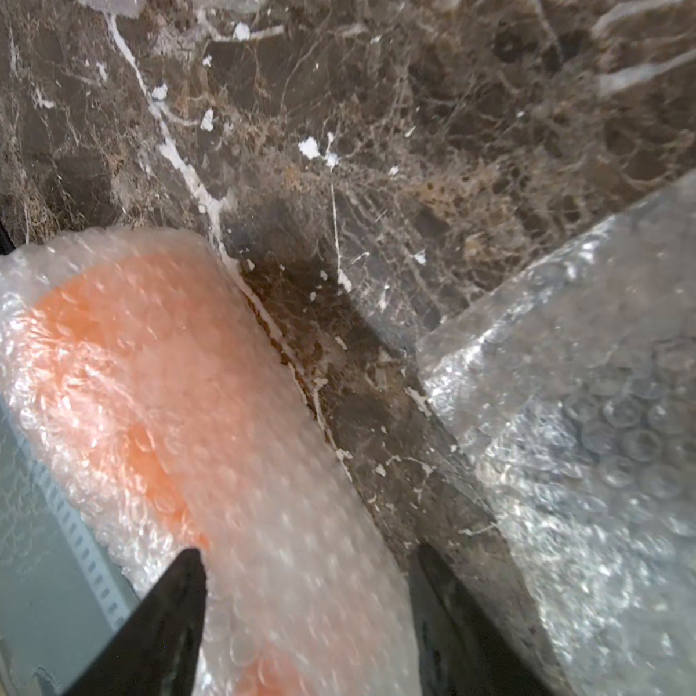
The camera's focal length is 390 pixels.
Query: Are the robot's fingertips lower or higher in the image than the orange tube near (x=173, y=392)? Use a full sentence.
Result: In the image, the robot's fingertips appear lower than the orange tube near (x=173, y=392).
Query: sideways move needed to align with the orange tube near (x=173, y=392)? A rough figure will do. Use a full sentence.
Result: Measured sideways from the fingers, the position of the orange tube near (x=173, y=392) is 0.05 meters to the left.
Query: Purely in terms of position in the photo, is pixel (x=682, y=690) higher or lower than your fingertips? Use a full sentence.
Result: In the photo, pixel (x=682, y=690) appears lower than the fingertips.
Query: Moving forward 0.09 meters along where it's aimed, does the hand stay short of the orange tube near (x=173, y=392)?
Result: no
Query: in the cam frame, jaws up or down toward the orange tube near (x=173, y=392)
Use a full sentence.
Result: For the fingers to point right at the orange tube near (x=173, y=392), the wrist-cam view says move up.
